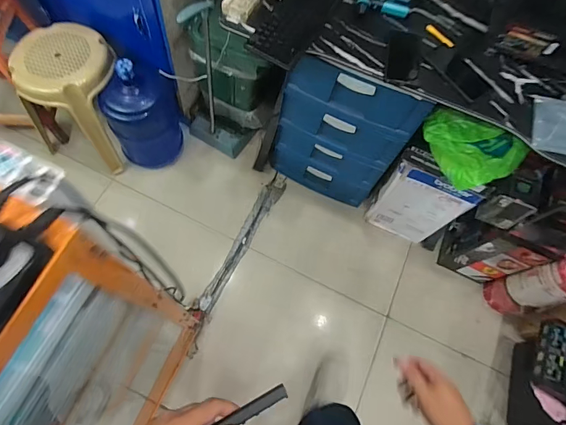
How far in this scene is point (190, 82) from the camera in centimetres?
148.7

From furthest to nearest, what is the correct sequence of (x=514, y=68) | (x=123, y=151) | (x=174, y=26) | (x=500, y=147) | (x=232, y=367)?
(x=123, y=151), (x=232, y=367), (x=174, y=26), (x=500, y=147), (x=514, y=68)

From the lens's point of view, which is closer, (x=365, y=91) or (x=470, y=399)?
(x=365, y=91)

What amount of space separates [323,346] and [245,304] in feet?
1.047

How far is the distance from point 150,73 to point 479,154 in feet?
3.562

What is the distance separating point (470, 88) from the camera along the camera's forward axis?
3.272 ft

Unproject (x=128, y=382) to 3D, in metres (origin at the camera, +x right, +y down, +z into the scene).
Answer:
(-0.309, 0.336, 0.761)

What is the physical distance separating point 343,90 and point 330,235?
0.669 meters

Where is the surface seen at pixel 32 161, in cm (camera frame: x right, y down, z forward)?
(-23.7, -4.9, 34.2)

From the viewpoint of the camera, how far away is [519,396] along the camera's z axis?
1.451m

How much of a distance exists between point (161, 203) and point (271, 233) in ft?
1.661

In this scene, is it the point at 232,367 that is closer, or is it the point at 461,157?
the point at 461,157

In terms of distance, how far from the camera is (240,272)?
4.884 ft

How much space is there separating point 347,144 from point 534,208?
0.556m

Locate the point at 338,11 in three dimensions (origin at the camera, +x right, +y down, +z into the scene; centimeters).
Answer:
(14.2, -52.2, 95.7)

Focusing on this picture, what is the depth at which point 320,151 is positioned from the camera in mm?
1381

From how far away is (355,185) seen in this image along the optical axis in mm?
1469

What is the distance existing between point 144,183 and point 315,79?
3.060 feet

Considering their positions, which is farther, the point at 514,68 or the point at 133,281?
the point at 514,68

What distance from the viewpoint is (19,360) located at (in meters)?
0.367

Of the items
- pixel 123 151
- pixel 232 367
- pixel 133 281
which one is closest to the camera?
pixel 133 281

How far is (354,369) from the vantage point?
140.5 cm

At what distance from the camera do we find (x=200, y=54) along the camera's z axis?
4.210 ft
